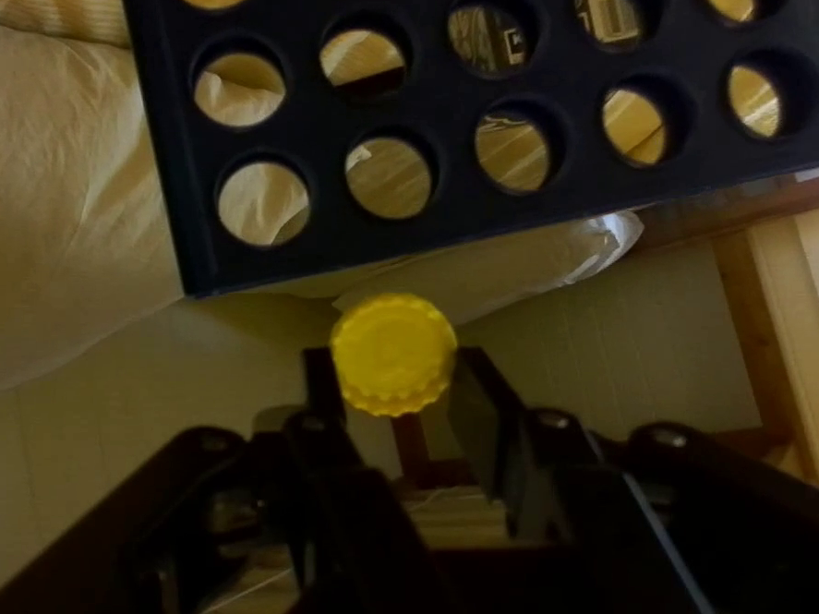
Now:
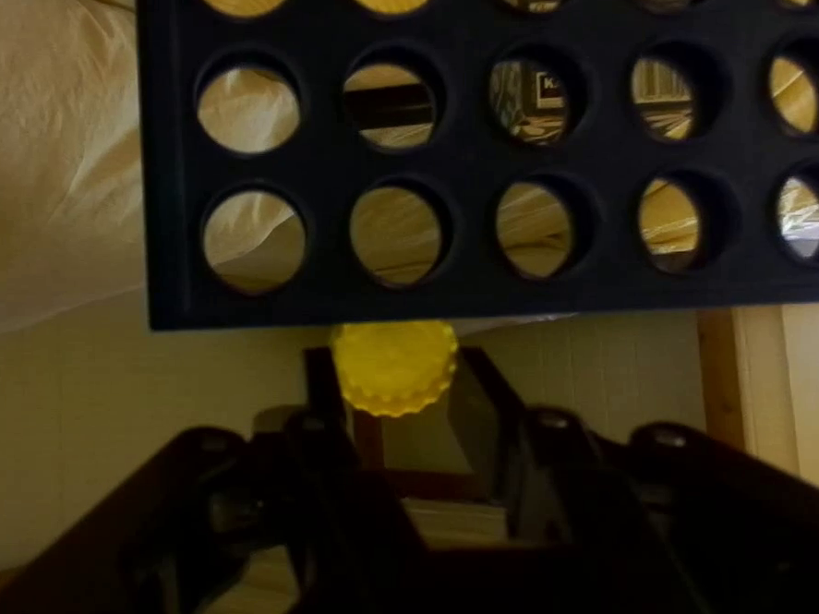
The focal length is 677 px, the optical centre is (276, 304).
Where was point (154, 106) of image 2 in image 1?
[155, 98]
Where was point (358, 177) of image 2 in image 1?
[345, 131]
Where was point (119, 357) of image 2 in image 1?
[150, 390]
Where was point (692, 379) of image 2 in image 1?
[721, 319]
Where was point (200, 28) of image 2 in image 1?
[185, 25]
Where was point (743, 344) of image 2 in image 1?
[765, 275]
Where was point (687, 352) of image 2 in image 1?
[710, 292]
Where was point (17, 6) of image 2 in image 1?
[6, 56]
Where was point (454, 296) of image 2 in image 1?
[450, 221]
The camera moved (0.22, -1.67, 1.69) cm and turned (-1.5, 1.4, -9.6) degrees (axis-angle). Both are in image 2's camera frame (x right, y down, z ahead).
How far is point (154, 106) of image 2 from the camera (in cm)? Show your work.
In image 1: (155, 98)
Lens distortion: small
Without the rotation = (155, 98) rotated by (1.5, -1.4, 9.6) degrees = (175, 59)
Shift in y = 59 - 106 = -47 px
Pixels from centre = 59 - 304 = -245 px
Depth = (focal length × move down - pixels from centre × move ahead) / shift = (677 × (-1.67) - (-245) × 1.69) / (-47) = (-1130.59 - (-414.05)) / (-47) = -716.54 / (-47) = 15.2 cm
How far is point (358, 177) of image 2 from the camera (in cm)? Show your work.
In image 1: (345, 131)
Lens distortion: small
Without the rotation = (345, 131) rotated by (1.5, -1.4, 9.6) degrees = (358, 125)
Shift in y = 125 - 177 = -52 px
Pixels from centre = 125 - 304 = -179 px
Depth = (focal length × move down - pixels from centre × move ahead) / shift = (677 × (-1.67) - (-179) × 1.69) / (-52) = (-1130.59 - (-302.51)) / (-52) = -828.08 / (-52) = 15.9 cm
